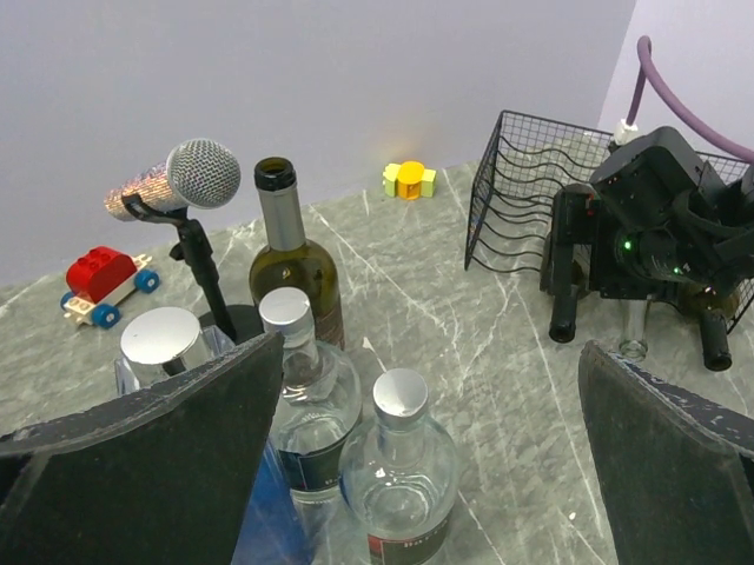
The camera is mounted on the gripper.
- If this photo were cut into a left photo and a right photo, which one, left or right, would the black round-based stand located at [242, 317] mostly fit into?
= left
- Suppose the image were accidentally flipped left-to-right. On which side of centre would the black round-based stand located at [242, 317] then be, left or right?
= right
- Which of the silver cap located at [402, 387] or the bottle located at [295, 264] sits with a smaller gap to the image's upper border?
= the bottle
